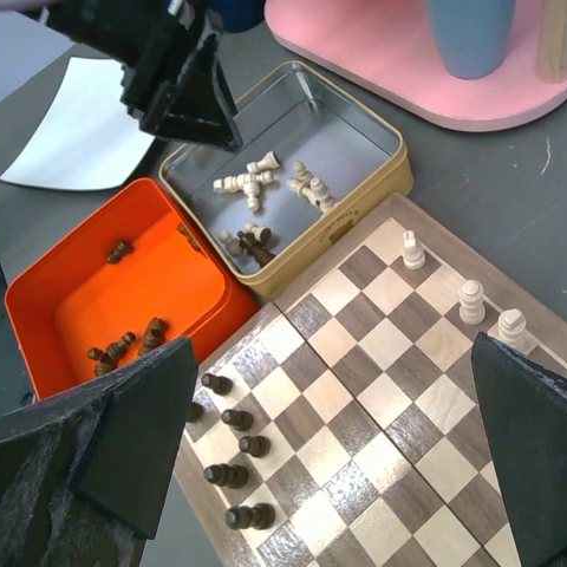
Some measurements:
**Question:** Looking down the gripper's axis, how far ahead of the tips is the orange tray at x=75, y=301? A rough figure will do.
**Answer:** 22 cm

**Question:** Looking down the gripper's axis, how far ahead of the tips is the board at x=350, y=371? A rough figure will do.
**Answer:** 9 cm

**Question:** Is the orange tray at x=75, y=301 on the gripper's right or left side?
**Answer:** Left

